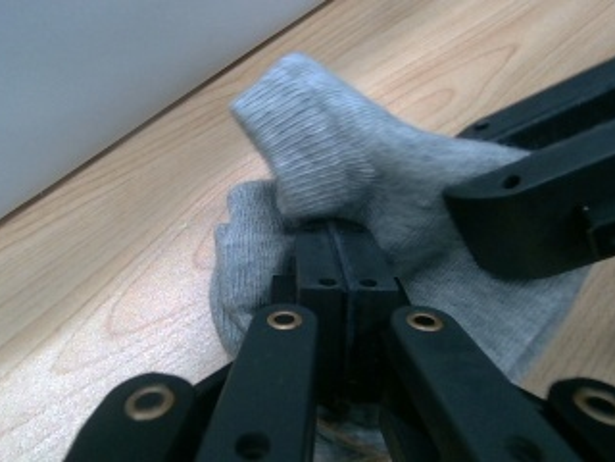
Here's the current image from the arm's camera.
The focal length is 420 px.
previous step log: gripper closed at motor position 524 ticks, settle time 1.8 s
Query: Which is closer to the camera if you compare the sock @ (x=335, y=153) and the surface at (x=104, y=305)? Answer in a sentence.
Result: The sock @ (x=335, y=153) is nearer the lens.
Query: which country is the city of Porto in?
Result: Porto is in Portugal.
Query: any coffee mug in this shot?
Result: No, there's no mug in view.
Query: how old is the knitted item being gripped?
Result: I can't tell its age from a photo.
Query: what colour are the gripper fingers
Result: The gripper fingers are black.
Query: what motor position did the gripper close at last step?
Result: It closed at 524 ticks.
